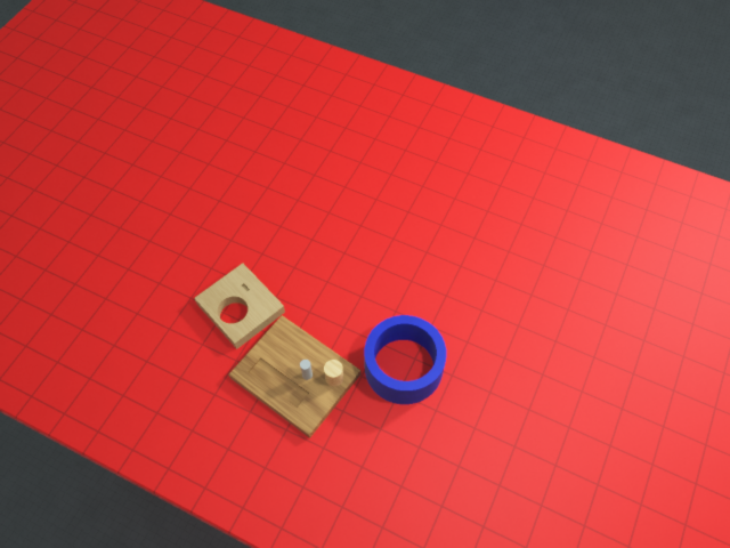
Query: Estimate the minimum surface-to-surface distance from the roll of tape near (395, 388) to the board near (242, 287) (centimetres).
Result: 12.4 cm
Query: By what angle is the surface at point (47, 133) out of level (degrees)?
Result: 0°
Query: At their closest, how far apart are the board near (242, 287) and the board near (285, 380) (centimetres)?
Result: 0.7 cm
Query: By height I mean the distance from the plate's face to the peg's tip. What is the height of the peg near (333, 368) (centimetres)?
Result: 3.1 cm
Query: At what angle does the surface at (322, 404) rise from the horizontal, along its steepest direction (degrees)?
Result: 1°
